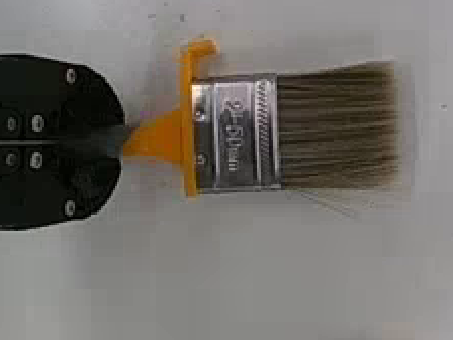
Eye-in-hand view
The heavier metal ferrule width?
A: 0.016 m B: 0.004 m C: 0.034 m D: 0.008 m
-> C
